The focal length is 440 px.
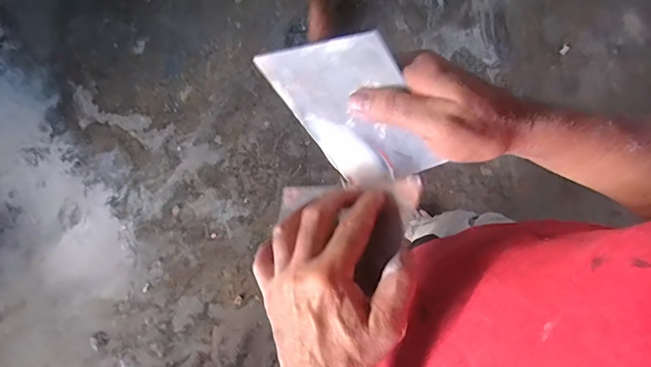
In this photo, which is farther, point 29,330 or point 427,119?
point 29,330

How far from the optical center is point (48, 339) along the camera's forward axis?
153.5 centimetres

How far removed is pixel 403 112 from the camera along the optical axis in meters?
0.286

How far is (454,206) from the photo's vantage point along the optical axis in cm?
146.9

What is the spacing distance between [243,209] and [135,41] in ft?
2.816

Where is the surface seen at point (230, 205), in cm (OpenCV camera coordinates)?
(-32.3, 7.5, 153.5)

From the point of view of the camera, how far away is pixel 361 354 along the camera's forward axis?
30.1cm

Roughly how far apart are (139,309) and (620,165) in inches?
59.20

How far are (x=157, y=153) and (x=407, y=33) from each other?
1.032 metres

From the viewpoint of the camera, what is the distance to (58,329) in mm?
1542

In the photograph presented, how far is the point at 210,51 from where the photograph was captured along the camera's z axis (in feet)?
5.636

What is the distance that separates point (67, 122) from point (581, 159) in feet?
5.978

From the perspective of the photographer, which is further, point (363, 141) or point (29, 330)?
point (29, 330)

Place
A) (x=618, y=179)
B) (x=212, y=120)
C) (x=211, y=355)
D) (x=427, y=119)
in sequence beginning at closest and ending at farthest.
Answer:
(x=427, y=119) → (x=618, y=179) → (x=211, y=355) → (x=212, y=120)

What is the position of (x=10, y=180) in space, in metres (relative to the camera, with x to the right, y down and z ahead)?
(-1.174, -0.013, 1.691)

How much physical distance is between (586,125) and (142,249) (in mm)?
1501

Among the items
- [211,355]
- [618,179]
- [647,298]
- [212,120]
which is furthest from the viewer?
[212,120]

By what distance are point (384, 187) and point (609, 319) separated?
0.609 ft

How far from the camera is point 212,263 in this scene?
4.943ft

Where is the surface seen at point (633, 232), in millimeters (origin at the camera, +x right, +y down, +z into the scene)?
(184, 29, 261)

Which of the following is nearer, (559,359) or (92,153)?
(559,359)

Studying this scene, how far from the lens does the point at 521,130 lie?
29.3 cm

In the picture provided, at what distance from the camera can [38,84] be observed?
1760 mm
